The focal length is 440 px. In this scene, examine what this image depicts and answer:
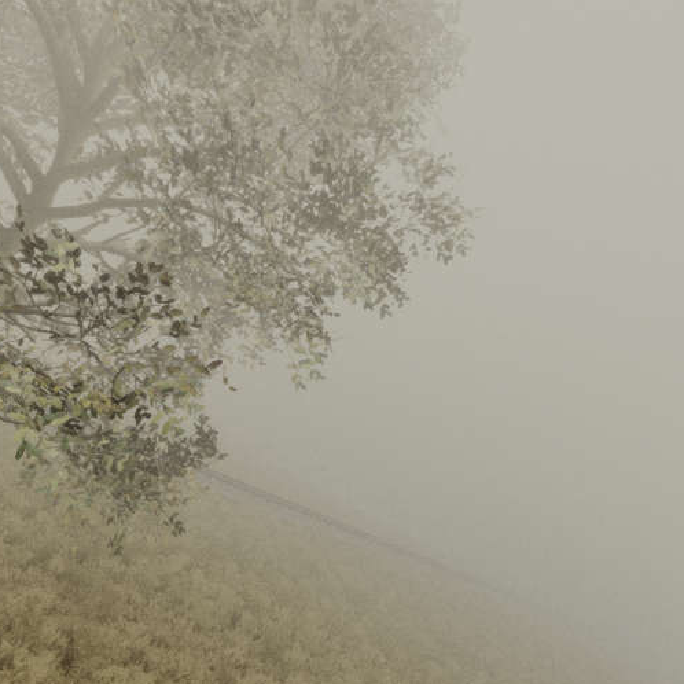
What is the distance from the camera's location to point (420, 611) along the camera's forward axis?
21.4m

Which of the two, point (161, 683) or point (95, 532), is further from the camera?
point (95, 532)

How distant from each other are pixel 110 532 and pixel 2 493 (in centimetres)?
292

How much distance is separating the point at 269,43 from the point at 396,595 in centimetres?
2306

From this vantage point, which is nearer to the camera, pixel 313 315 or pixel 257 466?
pixel 313 315

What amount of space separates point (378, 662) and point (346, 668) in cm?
164

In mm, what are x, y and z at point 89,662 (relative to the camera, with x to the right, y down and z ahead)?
(-3923, 5032, 7603)

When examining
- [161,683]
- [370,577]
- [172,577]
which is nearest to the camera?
[161,683]

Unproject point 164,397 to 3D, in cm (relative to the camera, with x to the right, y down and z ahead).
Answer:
(-215, 66, 564)

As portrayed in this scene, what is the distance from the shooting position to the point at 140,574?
11.4 m

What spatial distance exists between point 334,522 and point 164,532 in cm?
2037

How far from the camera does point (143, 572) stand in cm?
1140

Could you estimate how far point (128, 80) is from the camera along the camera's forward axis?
7.88m

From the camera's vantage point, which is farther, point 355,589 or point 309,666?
point 355,589

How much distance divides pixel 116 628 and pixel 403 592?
58.7 feet

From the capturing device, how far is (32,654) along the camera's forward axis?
25.8ft

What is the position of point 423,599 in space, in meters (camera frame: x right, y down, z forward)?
(4.66, 14.19, 24.92)

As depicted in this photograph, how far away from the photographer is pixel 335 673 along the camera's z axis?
11533mm

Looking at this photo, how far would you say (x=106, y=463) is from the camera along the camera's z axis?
374 inches

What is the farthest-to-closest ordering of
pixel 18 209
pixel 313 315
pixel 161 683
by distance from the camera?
pixel 161 683
pixel 313 315
pixel 18 209
